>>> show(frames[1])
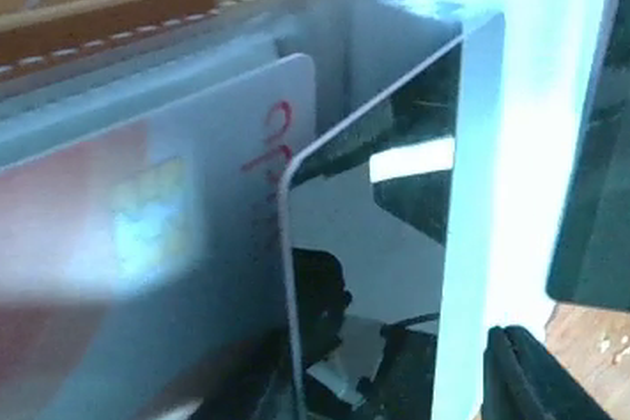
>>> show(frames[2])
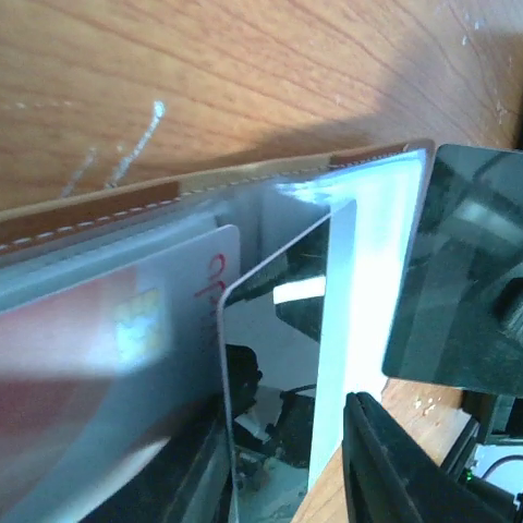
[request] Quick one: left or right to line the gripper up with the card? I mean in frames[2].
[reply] Left
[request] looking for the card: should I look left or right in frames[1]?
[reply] Left
